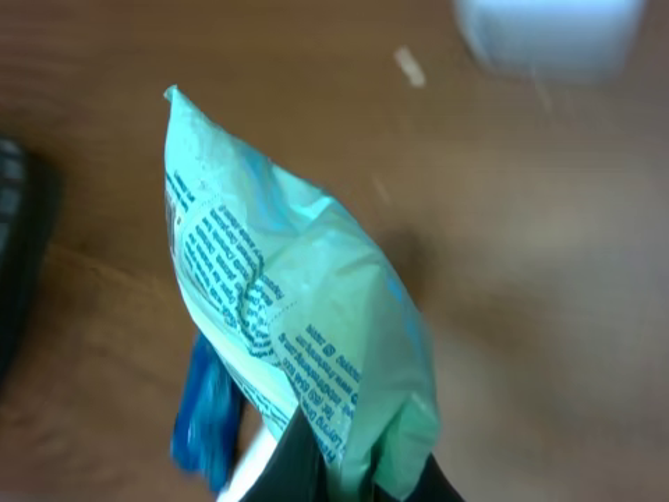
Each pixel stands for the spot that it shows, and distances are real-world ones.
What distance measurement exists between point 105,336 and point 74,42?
31.4 cm

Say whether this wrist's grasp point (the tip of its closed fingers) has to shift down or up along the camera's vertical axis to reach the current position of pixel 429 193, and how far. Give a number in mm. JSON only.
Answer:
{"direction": "up", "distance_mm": 74}

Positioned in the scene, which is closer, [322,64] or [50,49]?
[322,64]

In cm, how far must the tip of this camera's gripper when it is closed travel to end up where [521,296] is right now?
21.1

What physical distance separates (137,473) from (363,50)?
381 millimetres

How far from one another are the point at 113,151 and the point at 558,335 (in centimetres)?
40.9

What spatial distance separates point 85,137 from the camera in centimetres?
45.4

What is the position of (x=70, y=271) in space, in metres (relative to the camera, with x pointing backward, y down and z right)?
(-0.435, 0.019, -0.249)

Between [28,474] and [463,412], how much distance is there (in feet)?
1.313

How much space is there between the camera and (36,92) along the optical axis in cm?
49.7

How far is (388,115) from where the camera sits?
326 mm

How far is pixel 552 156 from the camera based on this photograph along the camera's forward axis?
0.277 m

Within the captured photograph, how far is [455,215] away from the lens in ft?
0.973

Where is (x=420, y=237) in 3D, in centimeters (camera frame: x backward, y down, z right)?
(-30.4, -0.9, 5.8)

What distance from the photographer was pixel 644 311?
0.808ft

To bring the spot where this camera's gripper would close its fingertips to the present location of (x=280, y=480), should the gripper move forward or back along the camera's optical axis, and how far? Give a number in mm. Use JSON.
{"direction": "back", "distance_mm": 35}

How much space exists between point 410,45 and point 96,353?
1.208ft

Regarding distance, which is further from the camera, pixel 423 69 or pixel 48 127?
pixel 48 127

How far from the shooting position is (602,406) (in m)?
0.248

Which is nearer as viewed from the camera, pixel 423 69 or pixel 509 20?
pixel 509 20

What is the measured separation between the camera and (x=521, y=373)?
267 mm

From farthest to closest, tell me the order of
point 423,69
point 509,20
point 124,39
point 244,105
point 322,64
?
point 124,39 > point 244,105 > point 322,64 > point 423,69 > point 509,20

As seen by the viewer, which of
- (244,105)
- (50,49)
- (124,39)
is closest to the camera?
(244,105)

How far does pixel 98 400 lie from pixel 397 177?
0.320 meters

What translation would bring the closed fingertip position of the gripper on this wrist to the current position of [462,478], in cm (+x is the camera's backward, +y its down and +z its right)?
(-17.8, 10.5, 7.5)

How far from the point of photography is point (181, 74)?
414 mm

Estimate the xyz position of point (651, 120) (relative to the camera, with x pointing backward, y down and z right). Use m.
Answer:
(-0.257, -0.077, 0.188)
